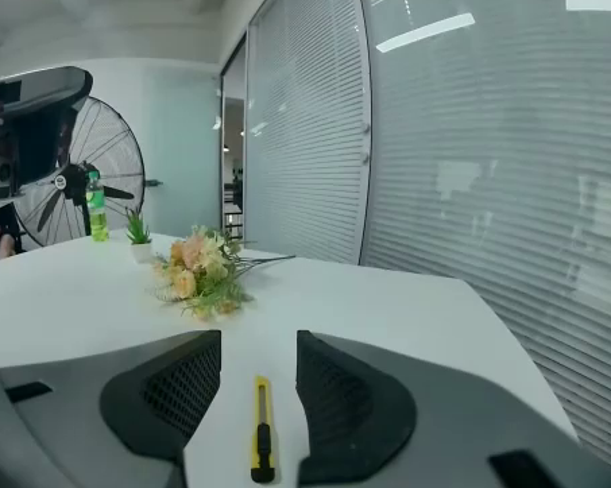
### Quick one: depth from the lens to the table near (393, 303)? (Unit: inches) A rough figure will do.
13 in.

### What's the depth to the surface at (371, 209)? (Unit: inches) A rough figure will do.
27 in.

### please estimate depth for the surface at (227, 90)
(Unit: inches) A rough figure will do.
74 in.

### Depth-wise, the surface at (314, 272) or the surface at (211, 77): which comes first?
The surface at (314, 272).

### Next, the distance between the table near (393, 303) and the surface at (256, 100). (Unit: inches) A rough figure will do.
58 in.

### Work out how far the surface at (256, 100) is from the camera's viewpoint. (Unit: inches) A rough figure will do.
48 in.

